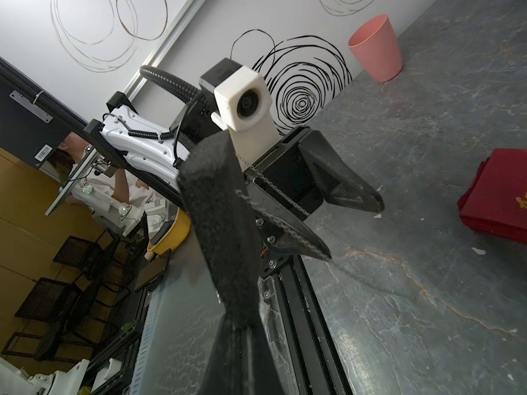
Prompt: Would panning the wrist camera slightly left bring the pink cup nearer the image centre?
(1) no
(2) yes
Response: 1

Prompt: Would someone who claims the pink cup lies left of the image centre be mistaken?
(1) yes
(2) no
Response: 1

